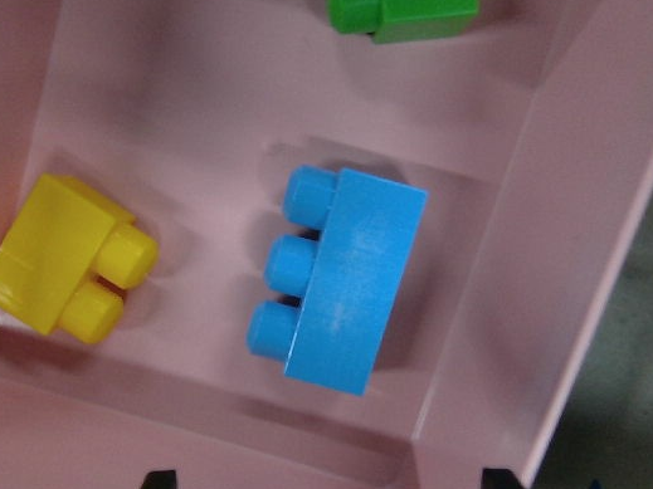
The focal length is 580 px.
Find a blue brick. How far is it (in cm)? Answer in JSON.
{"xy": [344, 275], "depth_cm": 25.2}
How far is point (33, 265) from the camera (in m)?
0.25
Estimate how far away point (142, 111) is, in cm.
27.5
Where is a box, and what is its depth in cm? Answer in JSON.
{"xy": [179, 91], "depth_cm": 27.3}
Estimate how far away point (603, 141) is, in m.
0.21
